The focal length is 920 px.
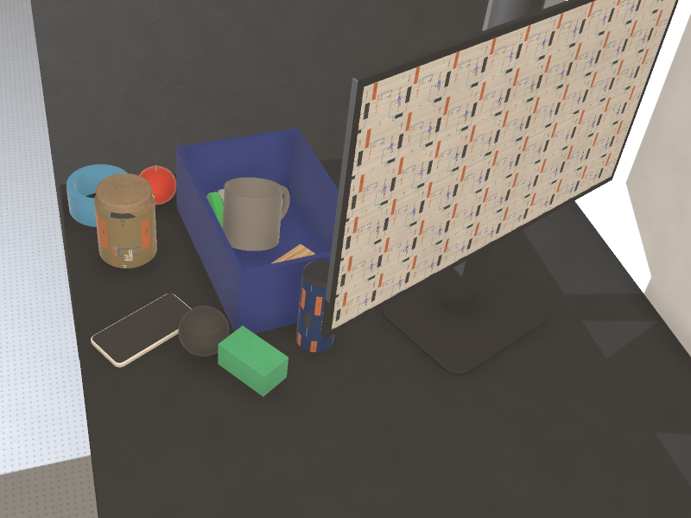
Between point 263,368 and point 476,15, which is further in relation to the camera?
point 476,15

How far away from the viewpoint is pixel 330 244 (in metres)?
1.422

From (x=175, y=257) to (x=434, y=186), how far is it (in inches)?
19.05

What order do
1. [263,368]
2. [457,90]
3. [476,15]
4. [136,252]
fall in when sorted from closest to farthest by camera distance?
[457,90]
[263,368]
[136,252]
[476,15]

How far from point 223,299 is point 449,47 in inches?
21.20

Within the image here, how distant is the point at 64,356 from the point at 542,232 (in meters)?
1.257

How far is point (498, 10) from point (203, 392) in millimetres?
713

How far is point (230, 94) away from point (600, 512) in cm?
110.2

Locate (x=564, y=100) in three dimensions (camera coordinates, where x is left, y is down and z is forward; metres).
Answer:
(-0.282, -0.204, 1.183)

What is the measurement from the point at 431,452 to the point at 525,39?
0.523m

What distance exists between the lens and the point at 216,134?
6.230 ft

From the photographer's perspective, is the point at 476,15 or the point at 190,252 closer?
the point at 190,252

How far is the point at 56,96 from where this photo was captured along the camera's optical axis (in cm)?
173.6

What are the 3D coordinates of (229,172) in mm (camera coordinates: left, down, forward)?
(186, -139, 1470)

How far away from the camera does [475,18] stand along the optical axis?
1893 mm

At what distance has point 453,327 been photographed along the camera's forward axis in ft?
4.373

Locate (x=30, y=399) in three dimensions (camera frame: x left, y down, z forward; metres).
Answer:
(0.727, 0.324, 2.124)

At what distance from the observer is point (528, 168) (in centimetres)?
122.5

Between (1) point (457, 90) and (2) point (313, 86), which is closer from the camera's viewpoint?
(1) point (457, 90)

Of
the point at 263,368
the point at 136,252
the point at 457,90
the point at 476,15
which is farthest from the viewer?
the point at 476,15

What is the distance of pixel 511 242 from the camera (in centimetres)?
150.8

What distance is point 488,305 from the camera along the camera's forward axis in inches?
54.16

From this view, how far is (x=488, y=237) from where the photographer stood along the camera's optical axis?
126.4 cm
